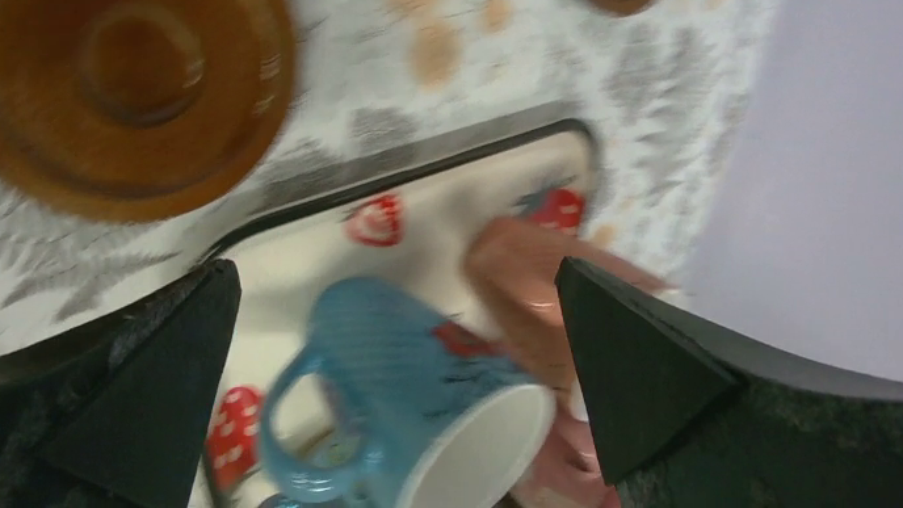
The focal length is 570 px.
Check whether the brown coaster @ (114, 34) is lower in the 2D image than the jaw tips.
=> No.
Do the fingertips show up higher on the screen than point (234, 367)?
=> Yes.
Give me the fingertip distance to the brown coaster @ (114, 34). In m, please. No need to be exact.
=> 0.12 m.
